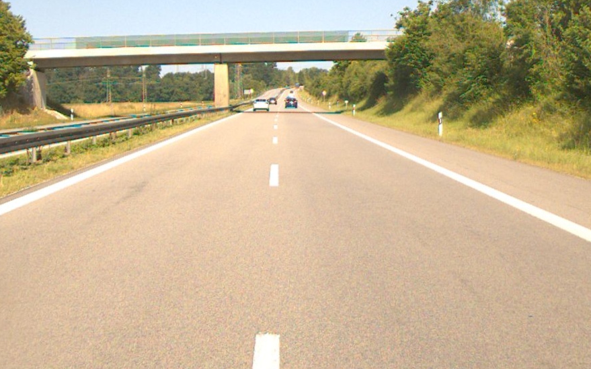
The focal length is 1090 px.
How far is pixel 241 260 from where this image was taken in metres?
10.2

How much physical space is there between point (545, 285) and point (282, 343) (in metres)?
2.98

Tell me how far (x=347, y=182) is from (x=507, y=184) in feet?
9.30

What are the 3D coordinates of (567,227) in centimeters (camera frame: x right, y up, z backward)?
(324, -49, -1294)

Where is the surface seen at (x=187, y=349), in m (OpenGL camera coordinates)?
(-0.66, -0.96, -6.73)

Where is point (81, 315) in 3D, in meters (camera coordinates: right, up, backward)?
(-1.49, -0.87, -7.70)

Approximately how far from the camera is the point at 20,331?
285 inches

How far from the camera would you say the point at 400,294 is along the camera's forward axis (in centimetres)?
858

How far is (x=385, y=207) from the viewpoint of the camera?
15224mm

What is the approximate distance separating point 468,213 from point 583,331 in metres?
7.29

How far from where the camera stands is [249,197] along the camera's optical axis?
54.9 ft

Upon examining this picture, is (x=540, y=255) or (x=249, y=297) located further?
(x=540, y=255)

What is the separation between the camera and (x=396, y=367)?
627 cm

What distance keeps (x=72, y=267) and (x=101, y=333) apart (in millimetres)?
2802

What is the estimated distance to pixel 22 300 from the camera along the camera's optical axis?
8.26 m

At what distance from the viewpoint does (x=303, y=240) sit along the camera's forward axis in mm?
11669

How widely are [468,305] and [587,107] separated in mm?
31793

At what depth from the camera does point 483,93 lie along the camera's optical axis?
185ft

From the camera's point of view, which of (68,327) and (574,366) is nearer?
(574,366)

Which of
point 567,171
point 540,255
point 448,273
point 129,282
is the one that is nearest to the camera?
point 129,282

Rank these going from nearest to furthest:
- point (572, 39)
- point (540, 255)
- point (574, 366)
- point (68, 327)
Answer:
1. point (574, 366)
2. point (68, 327)
3. point (540, 255)
4. point (572, 39)

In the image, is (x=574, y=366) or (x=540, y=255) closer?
(x=574, y=366)

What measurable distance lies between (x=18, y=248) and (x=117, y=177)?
954 centimetres
